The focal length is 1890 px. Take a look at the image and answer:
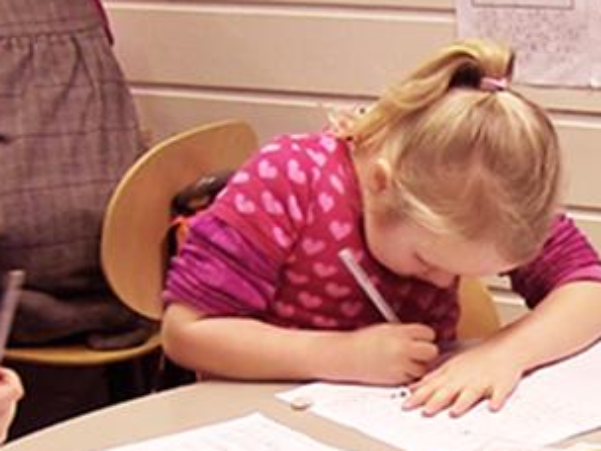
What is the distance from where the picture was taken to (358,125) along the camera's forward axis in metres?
2.22

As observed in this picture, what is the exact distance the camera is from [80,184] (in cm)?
346

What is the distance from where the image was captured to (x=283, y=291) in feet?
7.37

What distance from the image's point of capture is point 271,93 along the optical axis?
3615 millimetres

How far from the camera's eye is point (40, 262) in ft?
11.2

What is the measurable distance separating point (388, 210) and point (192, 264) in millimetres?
258

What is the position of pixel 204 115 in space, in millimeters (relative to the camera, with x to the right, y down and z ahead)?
(-182, -212, 3743)

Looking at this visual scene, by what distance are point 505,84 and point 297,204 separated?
284 millimetres

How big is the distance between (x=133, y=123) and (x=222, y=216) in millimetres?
1354

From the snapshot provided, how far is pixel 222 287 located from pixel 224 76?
150 centimetres

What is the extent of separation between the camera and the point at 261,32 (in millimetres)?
3589

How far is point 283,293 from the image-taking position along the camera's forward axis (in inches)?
88.4

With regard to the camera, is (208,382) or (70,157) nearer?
(208,382)

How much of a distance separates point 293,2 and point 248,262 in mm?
1376

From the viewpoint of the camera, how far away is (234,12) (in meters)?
3.62

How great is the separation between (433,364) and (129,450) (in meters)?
0.37

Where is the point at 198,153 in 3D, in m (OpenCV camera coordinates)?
(-0.16, -0.12, 3.17)

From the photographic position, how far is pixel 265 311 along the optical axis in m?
2.23

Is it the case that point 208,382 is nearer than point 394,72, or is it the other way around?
point 208,382

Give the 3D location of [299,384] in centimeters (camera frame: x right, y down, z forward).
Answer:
(0, 18, 215)
